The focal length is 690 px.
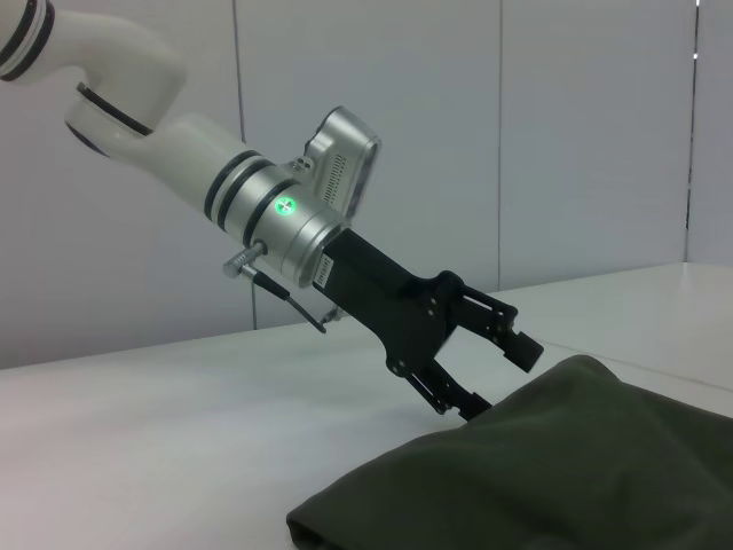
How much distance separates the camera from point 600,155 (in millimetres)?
1154

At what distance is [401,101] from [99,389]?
1.834ft

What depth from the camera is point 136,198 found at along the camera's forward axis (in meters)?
0.815

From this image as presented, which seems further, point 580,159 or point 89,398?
point 580,159

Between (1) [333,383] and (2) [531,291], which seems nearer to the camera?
(1) [333,383]

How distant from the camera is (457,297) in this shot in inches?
18.03

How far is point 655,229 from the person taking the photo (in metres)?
1.239

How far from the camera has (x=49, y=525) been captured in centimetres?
38.4

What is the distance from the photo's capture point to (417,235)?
1.014 m

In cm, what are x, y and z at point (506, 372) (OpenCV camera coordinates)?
(12.2, 8.9, 63.5)

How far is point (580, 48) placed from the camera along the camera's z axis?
1099 millimetres

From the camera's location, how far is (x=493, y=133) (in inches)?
41.29

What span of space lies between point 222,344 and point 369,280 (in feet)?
1.214

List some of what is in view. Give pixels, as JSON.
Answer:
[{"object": "cloth", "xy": [550, 458]}]

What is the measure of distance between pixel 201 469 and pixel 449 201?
667 millimetres

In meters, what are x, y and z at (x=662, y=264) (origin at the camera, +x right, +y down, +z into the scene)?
(0.522, -0.022, 1.264)

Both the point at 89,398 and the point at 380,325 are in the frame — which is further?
the point at 89,398

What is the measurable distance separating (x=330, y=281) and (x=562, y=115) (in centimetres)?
75.0
